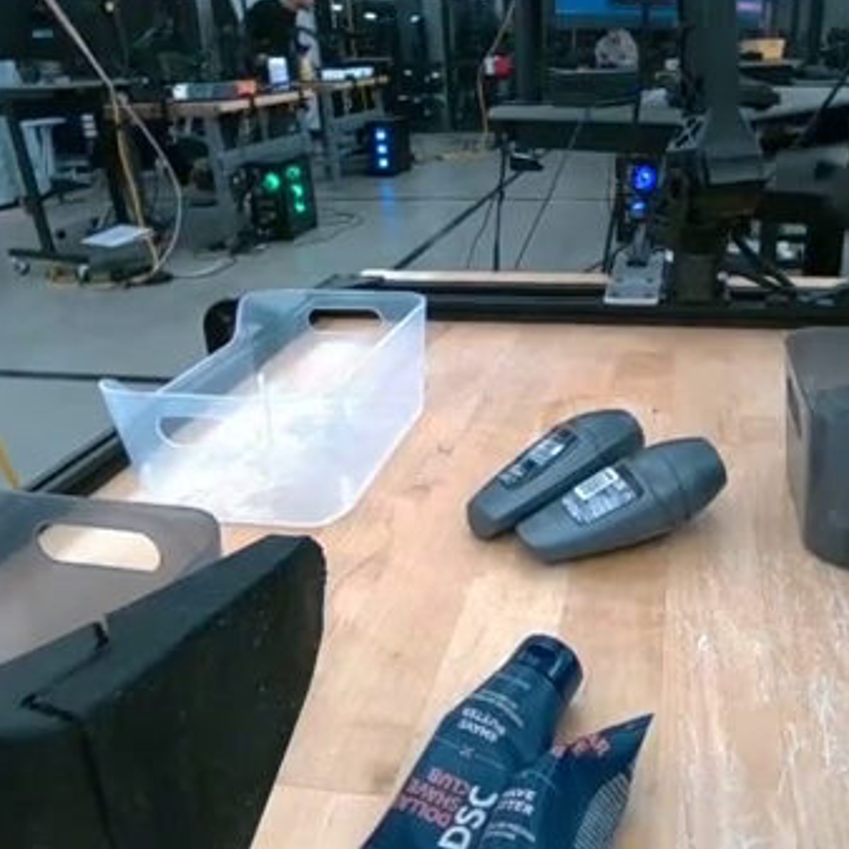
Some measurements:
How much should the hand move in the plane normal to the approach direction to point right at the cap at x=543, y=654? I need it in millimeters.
left by 10, down by 141
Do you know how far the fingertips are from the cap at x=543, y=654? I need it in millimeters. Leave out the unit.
217
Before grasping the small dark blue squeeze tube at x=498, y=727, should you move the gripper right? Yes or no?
No.
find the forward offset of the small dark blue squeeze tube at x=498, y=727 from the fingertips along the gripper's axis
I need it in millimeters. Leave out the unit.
132
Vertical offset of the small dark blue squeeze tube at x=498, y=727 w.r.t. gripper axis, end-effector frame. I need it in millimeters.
down by 146
